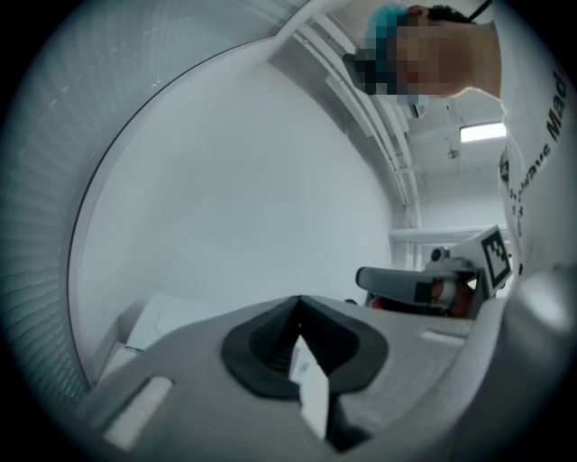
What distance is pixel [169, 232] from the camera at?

Somewhere near 40cm.

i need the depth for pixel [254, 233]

About 63cm from the camera.

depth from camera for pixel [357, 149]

It's roughly 150cm from the lens.

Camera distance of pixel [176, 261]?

41cm, roughly.

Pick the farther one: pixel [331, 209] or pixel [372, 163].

That's pixel [372, 163].

